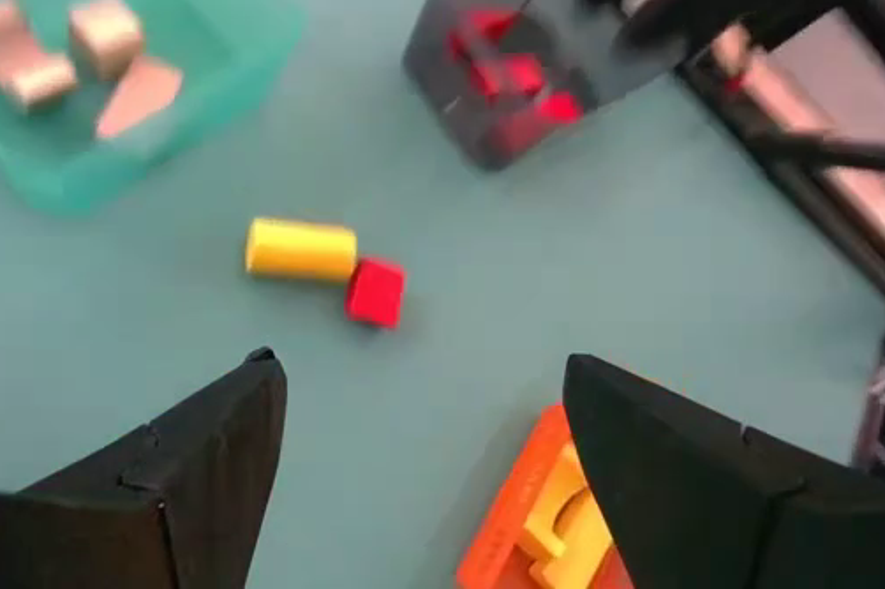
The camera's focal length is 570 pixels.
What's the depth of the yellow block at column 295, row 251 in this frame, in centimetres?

It's about 32.5 centimetres away.

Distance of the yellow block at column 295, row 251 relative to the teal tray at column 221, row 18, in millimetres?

178 millimetres or so.

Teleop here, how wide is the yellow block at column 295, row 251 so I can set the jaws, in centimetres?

Approximately 3.2 centimetres.

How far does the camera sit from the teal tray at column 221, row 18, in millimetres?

I'd say 381 millimetres.

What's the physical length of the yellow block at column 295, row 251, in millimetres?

Around 63 millimetres, longest side.

